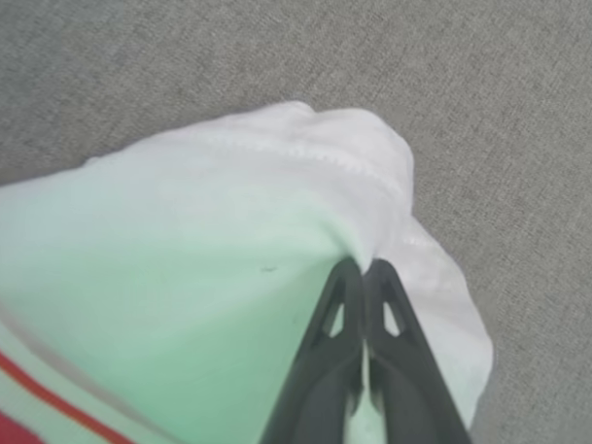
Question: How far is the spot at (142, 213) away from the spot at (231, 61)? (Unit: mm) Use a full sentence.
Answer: Going straight from the spot at (142, 213) to the spot at (231, 61) covers 52 mm.

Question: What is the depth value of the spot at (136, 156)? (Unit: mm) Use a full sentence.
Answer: The camera is separated from the spot at (136, 156) by 137 mm.

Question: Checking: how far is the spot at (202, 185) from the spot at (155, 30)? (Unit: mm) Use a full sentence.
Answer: The estimated distance from the spot at (155, 30) to the spot at (202, 185) is 50 mm.

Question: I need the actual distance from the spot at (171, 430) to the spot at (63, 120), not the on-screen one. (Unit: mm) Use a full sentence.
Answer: The real-world distance between the spot at (171, 430) and the spot at (63, 120) is approximately 93 mm.

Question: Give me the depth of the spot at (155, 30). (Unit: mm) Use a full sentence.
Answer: From the lens, the spot at (155, 30) is about 143 mm away.

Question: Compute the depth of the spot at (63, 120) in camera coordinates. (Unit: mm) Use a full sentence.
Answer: Along the camera's viewing axis, the spot at (63, 120) is 141 mm out.

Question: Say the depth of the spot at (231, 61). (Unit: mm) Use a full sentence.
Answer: The spot at (231, 61) is at a depth of 146 mm.

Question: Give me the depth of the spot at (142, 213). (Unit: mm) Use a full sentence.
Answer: The camera is separated from the spot at (142, 213) by 134 mm.

